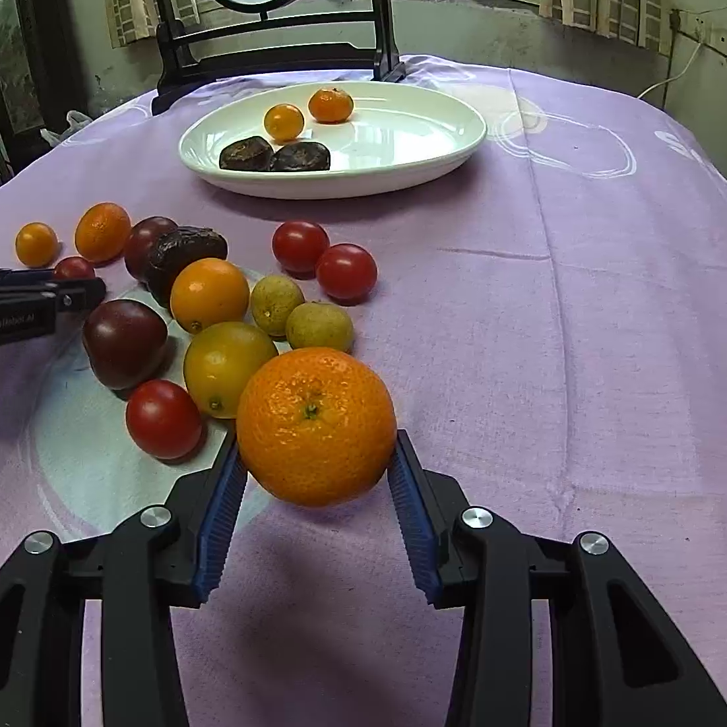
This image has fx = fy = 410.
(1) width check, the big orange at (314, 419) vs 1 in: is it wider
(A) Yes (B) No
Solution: A
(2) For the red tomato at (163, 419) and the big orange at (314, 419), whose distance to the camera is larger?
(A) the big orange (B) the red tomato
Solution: B
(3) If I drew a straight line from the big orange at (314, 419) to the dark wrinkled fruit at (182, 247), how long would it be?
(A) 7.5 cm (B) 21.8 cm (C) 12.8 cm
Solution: C
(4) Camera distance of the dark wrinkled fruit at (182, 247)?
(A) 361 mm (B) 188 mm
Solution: B
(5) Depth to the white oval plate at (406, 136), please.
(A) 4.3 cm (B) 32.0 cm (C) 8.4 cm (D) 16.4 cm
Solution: B
